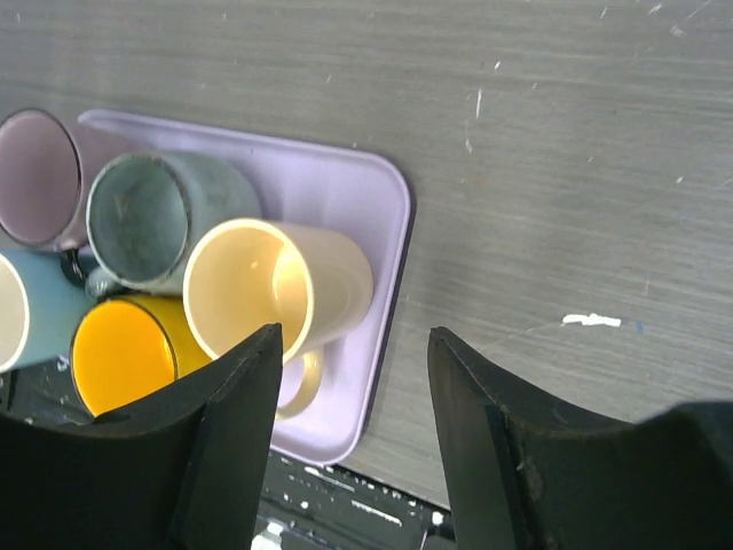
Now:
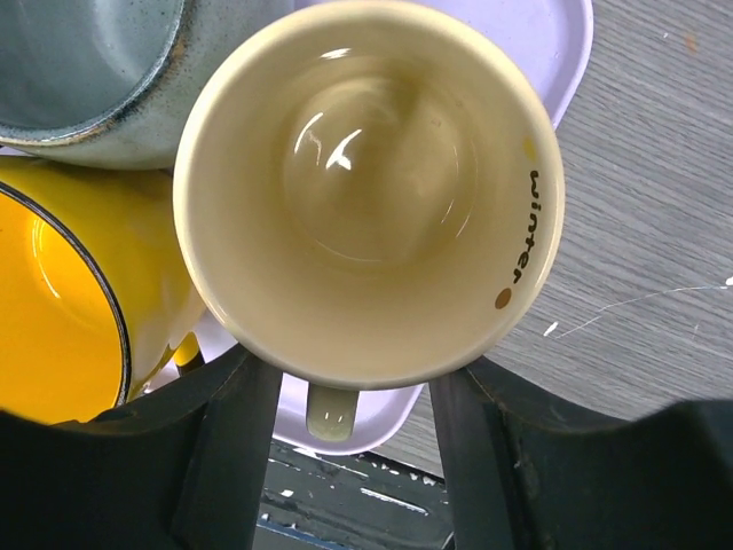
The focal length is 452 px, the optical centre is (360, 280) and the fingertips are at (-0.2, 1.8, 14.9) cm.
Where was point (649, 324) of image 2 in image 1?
[519, 358]
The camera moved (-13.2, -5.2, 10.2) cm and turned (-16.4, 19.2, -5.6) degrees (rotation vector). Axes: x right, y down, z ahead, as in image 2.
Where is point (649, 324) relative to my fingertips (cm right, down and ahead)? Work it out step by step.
Same point in image 1: (519, 358)
Lens distortion: small
Corrected for the turn = (519, 358) rotated by (16.4, -19.2, 5.6) degrees = (358, 233)
Shift in x = 358 − 649 = -291 px
Pixels from centre = 358 − 360 = -2 px
Depth = (focal length × move right − pixels from centre × move ahead) / shift = (452 × (-13.2) − (-2) × 10.2) / (-291) = (-5966.4 − (-20.4)) / (-291) = -5946 / (-291) = 20.4 cm
Right of the camera ≈ 13.3 cm
Down from the camera ≈ 2.0 cm
From the fingertips = (right, down, depth) − fingertips = (13.3, 2.0, 20.4) − (-0.2, 1.8, 14.9) = (13.5, 0.2, 5.5) cm
Between the fingers? no
